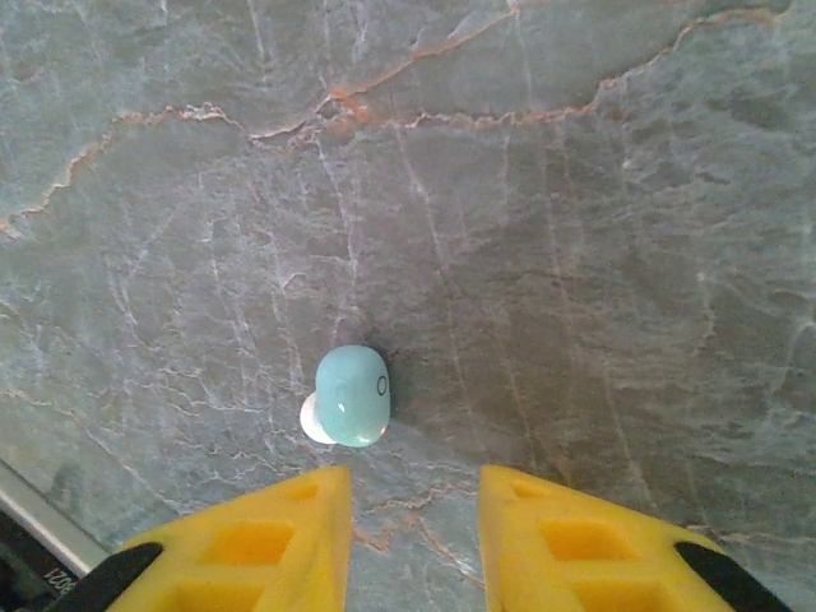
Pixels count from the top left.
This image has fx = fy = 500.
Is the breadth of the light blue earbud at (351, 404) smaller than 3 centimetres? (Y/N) Y
